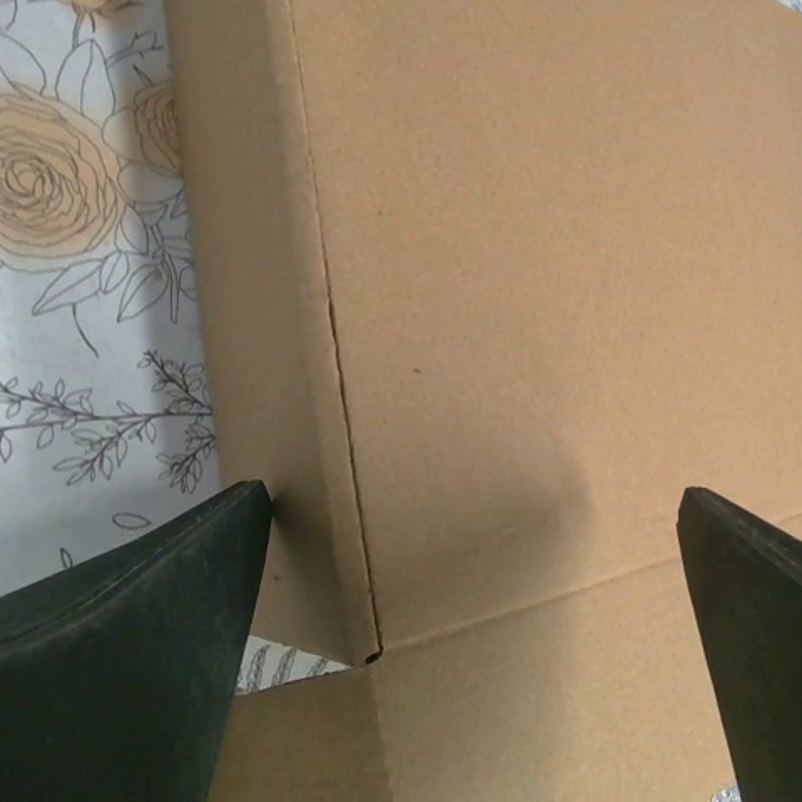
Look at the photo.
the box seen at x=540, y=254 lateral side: Right
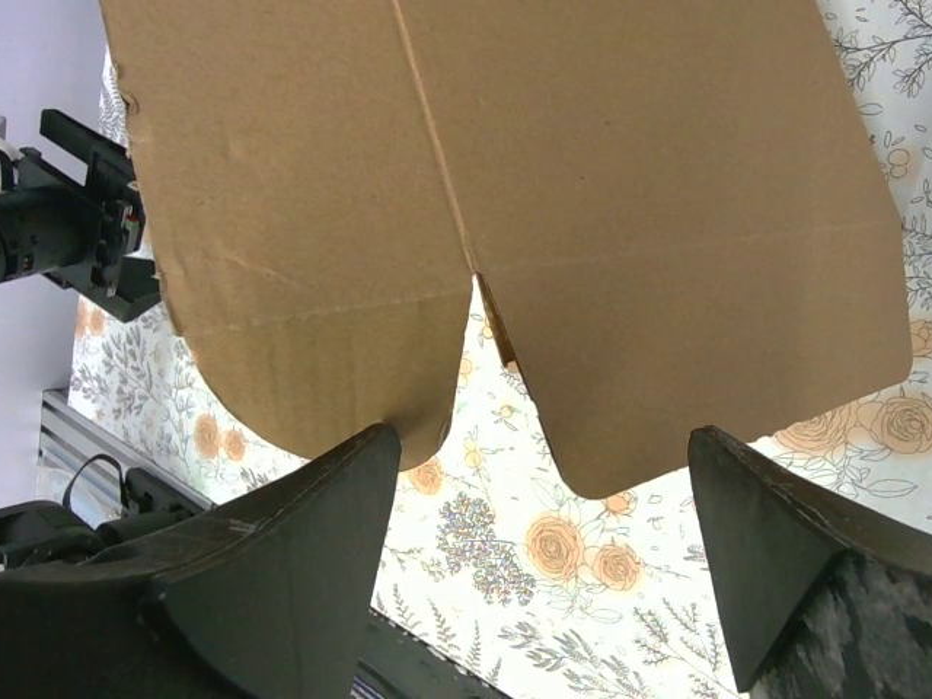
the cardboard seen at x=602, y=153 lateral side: Right
